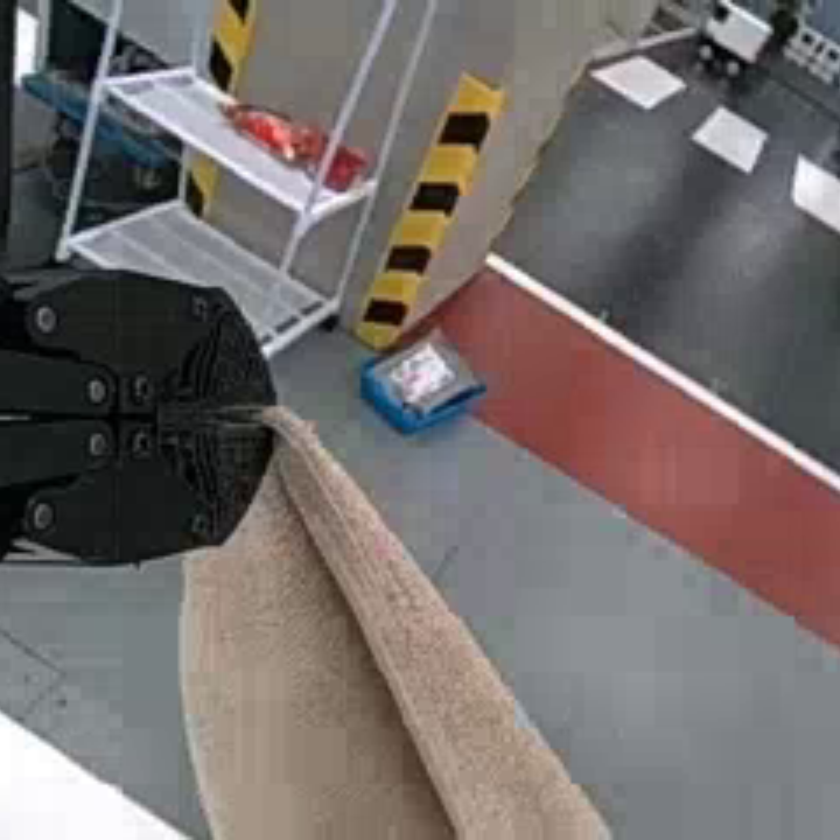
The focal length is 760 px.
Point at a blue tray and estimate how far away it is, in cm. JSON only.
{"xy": [421, 411], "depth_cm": 198.0}
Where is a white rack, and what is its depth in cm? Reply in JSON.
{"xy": [197, 117], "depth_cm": 172.6}
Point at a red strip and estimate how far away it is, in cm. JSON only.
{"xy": [785, 540], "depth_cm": 243.8}
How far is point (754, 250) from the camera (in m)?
4.598
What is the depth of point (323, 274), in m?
2.096
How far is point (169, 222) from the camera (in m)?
2.059
